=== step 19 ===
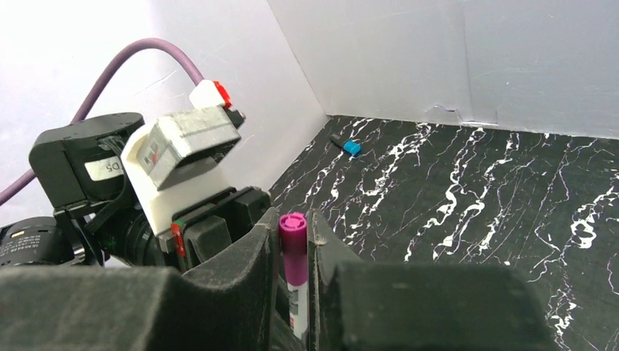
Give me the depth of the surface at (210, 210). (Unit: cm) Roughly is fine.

Approx. 19 cm.

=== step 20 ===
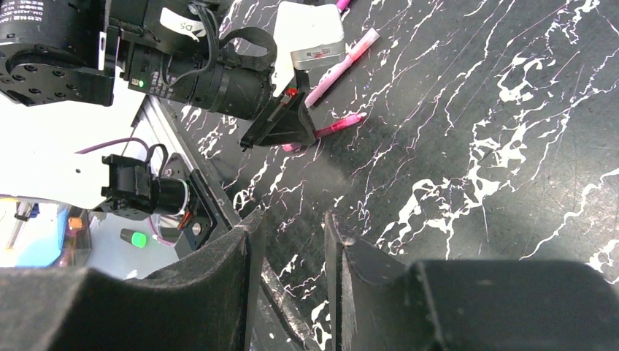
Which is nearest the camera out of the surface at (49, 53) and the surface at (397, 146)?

The surface at (49, 53).

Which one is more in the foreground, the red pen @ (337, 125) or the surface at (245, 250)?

The surface at (245, 250).

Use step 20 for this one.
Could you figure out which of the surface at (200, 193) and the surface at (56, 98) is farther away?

The surface at (200, 193).

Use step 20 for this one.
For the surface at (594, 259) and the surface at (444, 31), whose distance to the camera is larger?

The surface at (444, 31).

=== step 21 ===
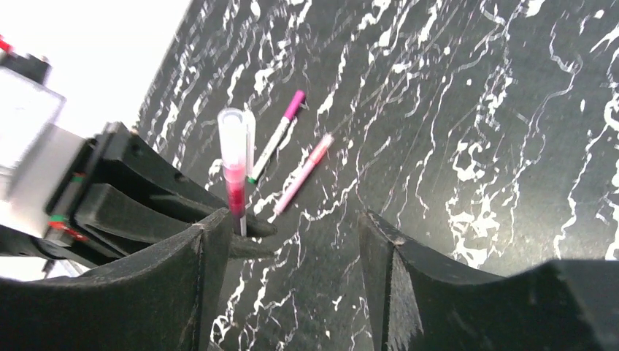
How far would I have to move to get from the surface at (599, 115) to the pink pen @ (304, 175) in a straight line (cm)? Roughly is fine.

Approx. 30 cm.

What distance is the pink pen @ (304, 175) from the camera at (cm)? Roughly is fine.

Approx. 40 cm.

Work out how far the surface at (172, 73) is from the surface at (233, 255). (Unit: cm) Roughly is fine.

Approx. 49 cm.

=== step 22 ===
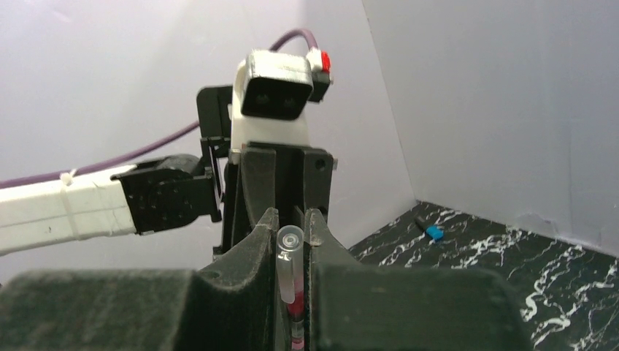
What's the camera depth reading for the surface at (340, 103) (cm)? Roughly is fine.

Approx. 80 cm.

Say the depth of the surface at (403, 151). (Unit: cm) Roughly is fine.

Approx. 87 cm.

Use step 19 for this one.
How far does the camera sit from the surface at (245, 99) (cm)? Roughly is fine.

Approx. 71 cm.

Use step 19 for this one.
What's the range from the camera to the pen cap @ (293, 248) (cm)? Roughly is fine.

Approx. 13 cm.

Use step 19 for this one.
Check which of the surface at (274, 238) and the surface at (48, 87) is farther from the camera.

The surface at (48, 87).

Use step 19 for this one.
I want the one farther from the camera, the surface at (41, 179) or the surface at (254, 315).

The surface at (41, 179).

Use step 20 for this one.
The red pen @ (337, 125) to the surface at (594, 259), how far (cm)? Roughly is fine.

Approx. 26 cm.

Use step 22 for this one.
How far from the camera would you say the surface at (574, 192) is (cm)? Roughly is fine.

Approx. 54 cm.

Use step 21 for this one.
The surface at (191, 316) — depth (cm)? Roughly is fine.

Approx. 10 cm.

